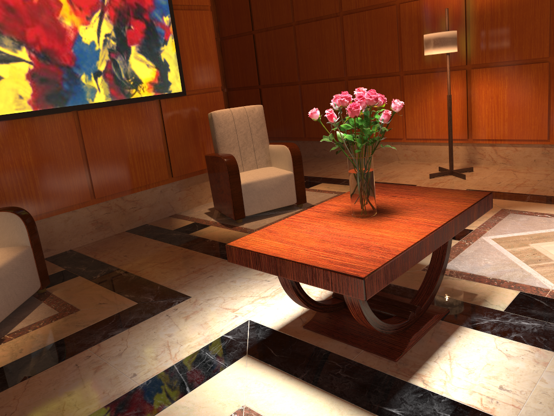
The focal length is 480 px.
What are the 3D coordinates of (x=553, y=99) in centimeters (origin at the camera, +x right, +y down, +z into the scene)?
(270, -87, 468)

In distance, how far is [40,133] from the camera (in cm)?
375

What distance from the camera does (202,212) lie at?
4.71 metres

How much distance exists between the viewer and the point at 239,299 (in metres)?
2.77

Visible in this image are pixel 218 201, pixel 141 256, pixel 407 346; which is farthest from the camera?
pixel 218 201

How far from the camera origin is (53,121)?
3.81 meters

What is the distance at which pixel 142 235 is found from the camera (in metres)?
4.18

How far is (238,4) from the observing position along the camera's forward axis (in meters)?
7.22

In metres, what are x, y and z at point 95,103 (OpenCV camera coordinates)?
(-1.51, -0.71, 3.98)

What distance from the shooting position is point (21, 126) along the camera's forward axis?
3.65 m

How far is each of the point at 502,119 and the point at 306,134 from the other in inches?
107

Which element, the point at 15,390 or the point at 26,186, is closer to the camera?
the point at 15,390

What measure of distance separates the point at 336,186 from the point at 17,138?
301 centimetres

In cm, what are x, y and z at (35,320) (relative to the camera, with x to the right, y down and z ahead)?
(-141, 77, 280)

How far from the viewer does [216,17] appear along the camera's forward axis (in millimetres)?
7628

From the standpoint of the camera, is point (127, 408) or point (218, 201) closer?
point (127, 408)

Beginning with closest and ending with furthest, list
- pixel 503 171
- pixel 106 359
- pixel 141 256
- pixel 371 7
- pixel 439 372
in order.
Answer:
1. pixel 439 372
2. pixel 106 359
3. pixel 141 256
4. pixel 503 171
5. pixel 371 7

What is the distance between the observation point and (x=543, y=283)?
100 inches

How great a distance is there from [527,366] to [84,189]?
3450 mm

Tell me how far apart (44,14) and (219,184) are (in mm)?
1920

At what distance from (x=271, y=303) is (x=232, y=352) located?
0.49 metres

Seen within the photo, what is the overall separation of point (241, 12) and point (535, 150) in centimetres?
454

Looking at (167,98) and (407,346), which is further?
(167,98)
